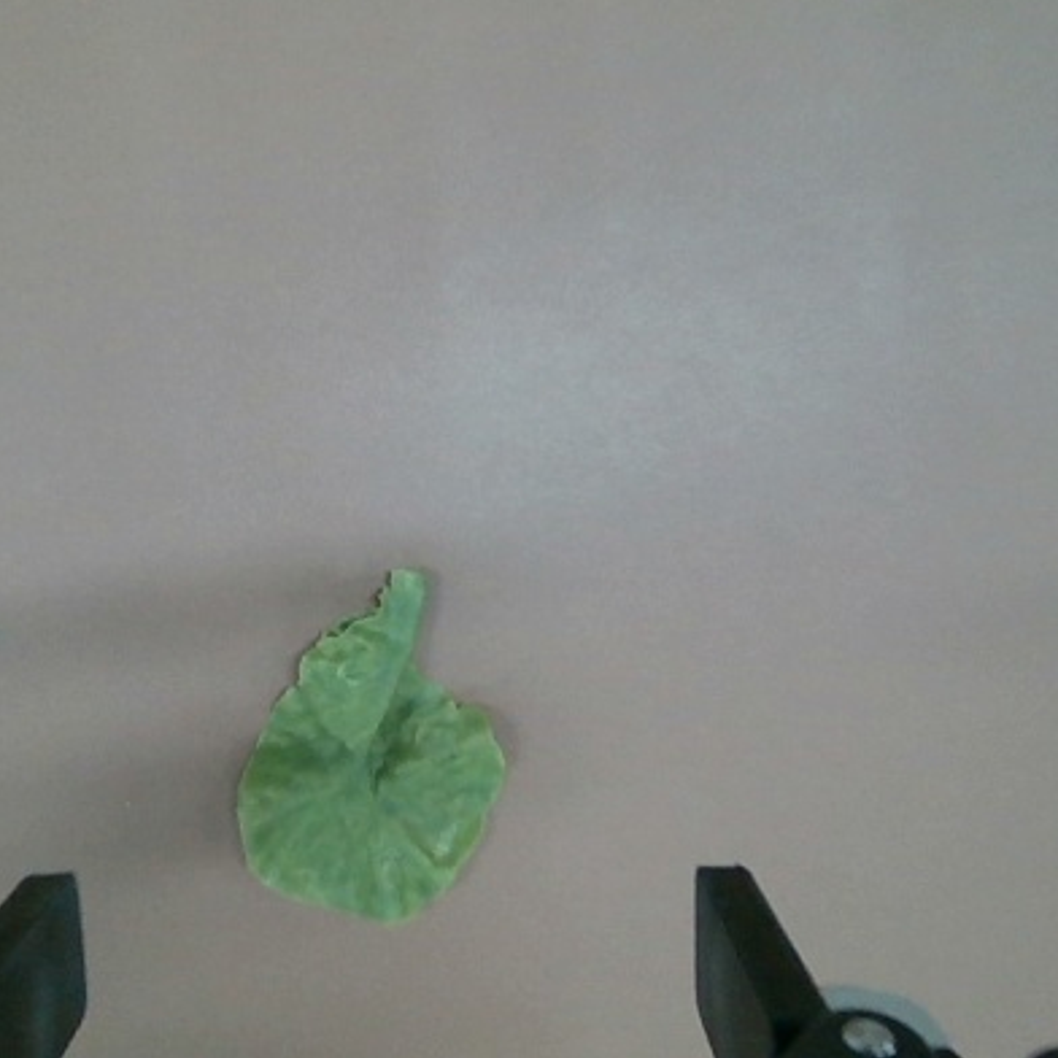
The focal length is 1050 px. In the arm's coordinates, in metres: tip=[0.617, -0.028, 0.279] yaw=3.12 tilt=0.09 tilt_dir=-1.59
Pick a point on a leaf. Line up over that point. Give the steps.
Leaf: at (373, 775)
Going straight down, the gripper lands at: (429, 628)
Offset right in the image ≈ -0.025 m
Offset up in the image ≈ -0.064 m
Image right, in the arm's axes = (cos(yaw), sin(yaw)) = (cos(3.12), sin(3.12)) = (-1.000, 0.022)
Image up, in the arm's axes = (-sin(yaw), cos(yaw)) = (-0.022, -1.000)
Move = offset right × image right + offset up × image up = -0.025 × (-1.000, 0.022) + (-0.064) × (-0.022, -1.000) = (0.026, 0.063) m
Target = tip + move = (0.617, -0.028) + (0.026, 0.063) = (0.643, 0.035) m
Distance to move = √(0.026² + 0.063²) = 0.068 m
Already lined up (within 0.02 m)? 0.068 ≥ 0.02, so no
